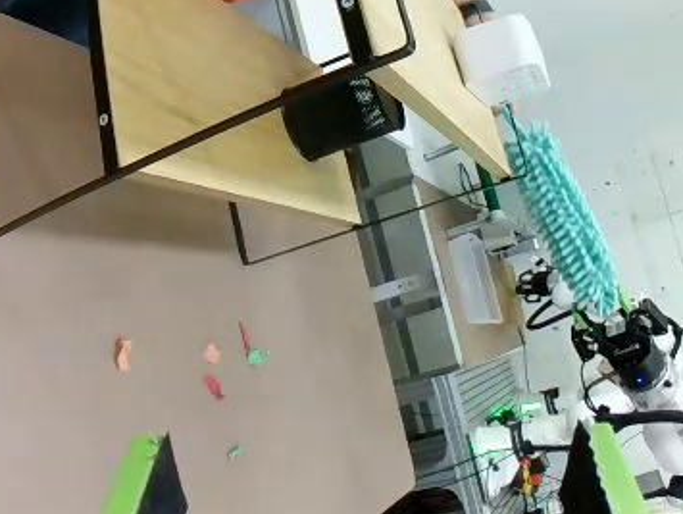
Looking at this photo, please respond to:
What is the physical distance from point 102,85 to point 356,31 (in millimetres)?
182

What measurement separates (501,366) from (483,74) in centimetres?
221.3

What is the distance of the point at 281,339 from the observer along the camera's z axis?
88.1cm

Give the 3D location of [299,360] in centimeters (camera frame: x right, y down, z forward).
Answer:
(-5.6, 13.6, 90.7)

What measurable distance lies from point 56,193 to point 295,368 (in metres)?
0.42

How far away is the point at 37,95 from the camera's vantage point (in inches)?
23.23

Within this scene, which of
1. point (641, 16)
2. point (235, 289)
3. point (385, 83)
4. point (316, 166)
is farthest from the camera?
point (641, 16)

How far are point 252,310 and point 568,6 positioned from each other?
2870 millimetres

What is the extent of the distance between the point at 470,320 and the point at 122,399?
167.6cm

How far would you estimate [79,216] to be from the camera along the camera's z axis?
60.6 centimetres

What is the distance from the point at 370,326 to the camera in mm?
1161

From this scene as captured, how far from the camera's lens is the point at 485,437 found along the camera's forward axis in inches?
82.18

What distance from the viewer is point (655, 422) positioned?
3.117 ft

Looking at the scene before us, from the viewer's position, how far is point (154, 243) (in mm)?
699

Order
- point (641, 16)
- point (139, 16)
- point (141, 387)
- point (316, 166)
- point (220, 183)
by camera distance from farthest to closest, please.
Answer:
point (641, 16) → point (316, 166) → point (141, 387) → point (220, 183) → point (139, 16)

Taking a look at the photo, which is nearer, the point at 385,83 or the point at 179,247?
the point at 385,83

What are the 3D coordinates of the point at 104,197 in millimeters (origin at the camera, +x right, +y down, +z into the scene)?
(-228, -57, 644)

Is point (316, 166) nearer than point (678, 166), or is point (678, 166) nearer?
point (316, 166)

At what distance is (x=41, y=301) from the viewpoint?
1.753ft

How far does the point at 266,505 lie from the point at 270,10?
0.92m

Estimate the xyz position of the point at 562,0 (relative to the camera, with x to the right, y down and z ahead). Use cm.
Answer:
(105.1, -121.6, 305.7)

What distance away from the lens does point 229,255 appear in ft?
2.70

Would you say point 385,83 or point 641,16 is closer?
point 385,83
